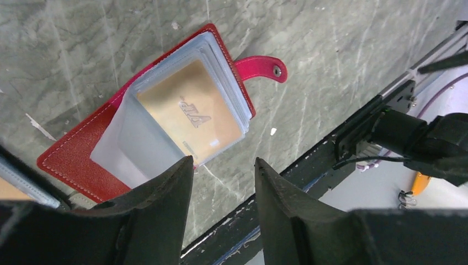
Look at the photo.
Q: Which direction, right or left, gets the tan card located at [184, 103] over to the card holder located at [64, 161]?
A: left
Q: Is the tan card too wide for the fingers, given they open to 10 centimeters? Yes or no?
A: no
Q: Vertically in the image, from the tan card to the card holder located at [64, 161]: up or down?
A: down
